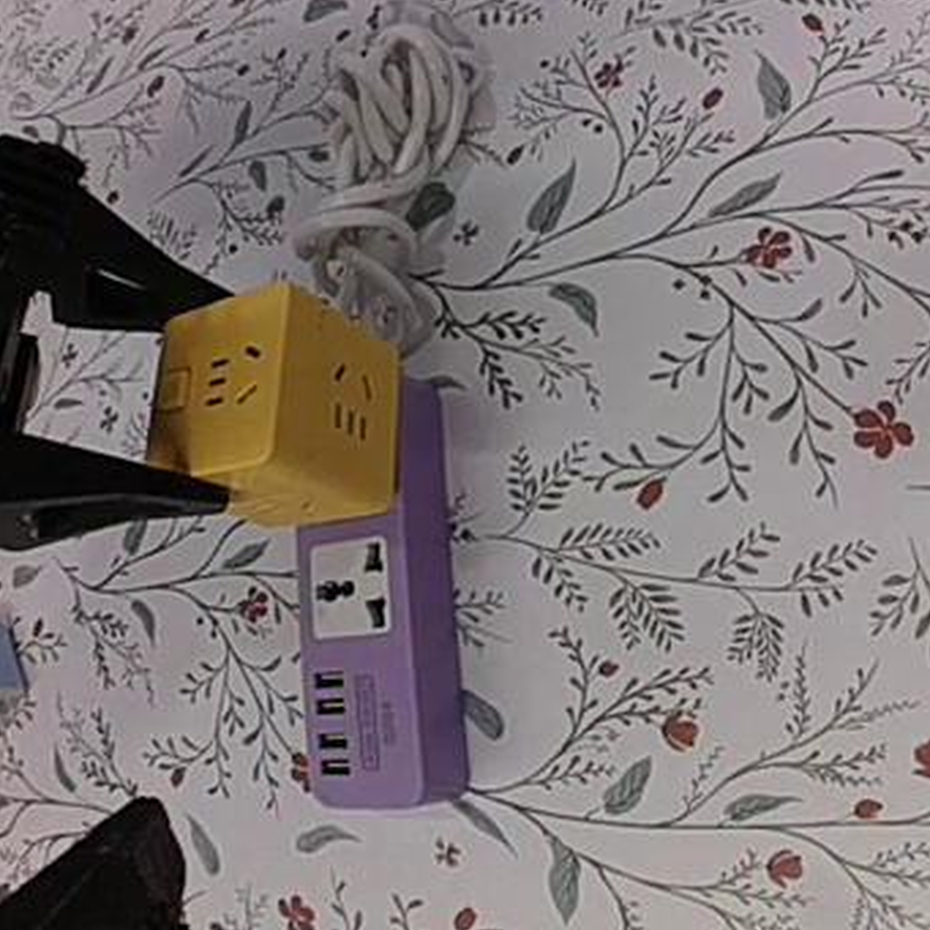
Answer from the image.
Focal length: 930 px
To bring the tool in line with the yellow cube adapter, nudge it left.
Depth-wise, along the approach, the yellow cube adapter lies in front of the fingers by 172 millimetres.
